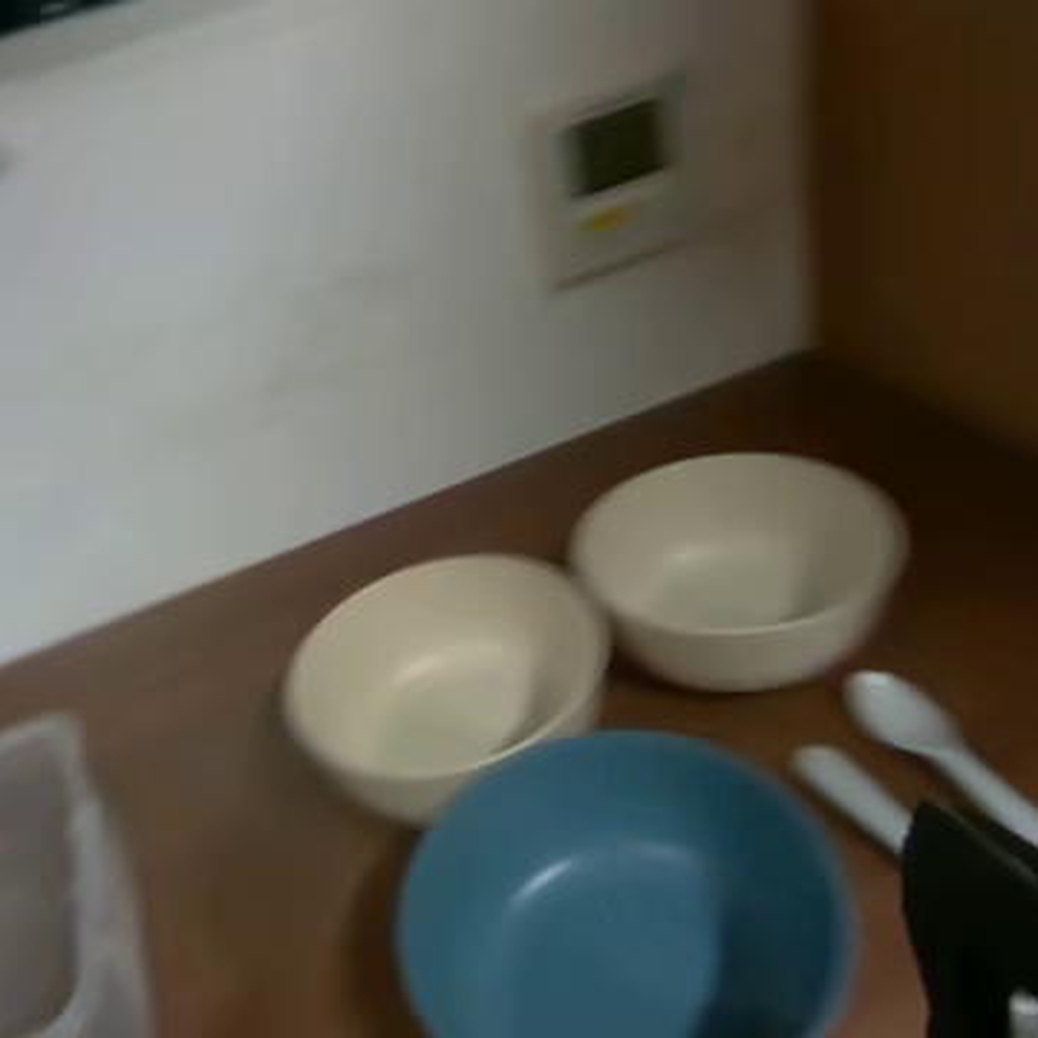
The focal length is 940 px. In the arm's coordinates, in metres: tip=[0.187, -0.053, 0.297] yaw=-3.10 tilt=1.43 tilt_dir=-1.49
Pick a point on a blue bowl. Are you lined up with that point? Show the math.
Blue bowl: at (624, 895)
Going straight down, the gripper lands: below the image
Offset right in the image ≈ 0.026 m
Offset up in the image ≈ 0.200 m
Image right, in the arm's axes = (cos(yaw), sin(yaw)) = (cos(-3.10), sin(-3.10)) = (-0.999, -0.042)
Image up, in the arm's axes = (-sin(yaw), cos(yaw)) = (0.042, -0.999)
Move = offset right · image right + offset up · image up = 0.026 · (-0.999, -0.042) + 0.200 · (0.042, -0.999) = (-0.018, -0.201) m
New position = tip + move = (0.187, -0.053) + (-0.018, -0.201) = (0.169, -0.254) m
Length of the move = √((-0.018)² + (-0.201)²) = 0.202 m
Lined up (within 0.02 m)? 0.202 ≥ 0.02, so no
